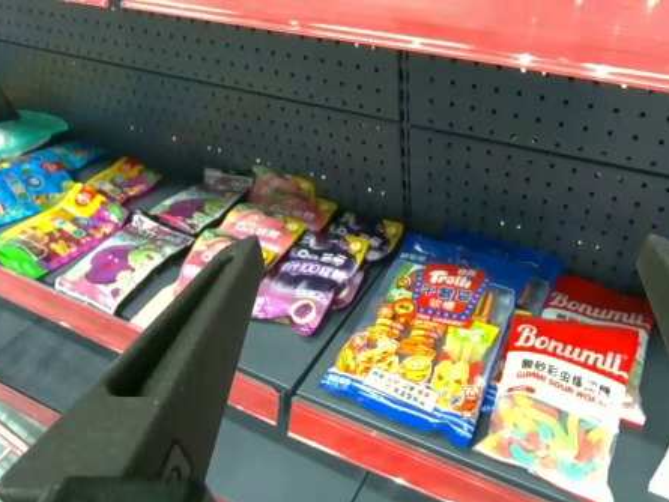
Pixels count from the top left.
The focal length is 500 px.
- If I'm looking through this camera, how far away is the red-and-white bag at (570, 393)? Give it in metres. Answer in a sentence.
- The camera is separated from the red-and-white bag at (570, 393) by 0.472 metres.
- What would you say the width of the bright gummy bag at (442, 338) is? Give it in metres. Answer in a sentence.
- The real width of the bright gummy bag at (442, 338) is roughly 0.162 metres.
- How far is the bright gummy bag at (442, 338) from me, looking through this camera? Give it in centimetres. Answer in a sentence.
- The camera sees the bright gummy bag at (442, 338) at a depth of 52.0 centimetres.
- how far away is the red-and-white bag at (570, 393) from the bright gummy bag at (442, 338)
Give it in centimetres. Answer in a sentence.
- The segment joining the bright gummy bag at (442, 338) and the red-and-white bag at (570, 393) has a length of 13.6 centimetres.
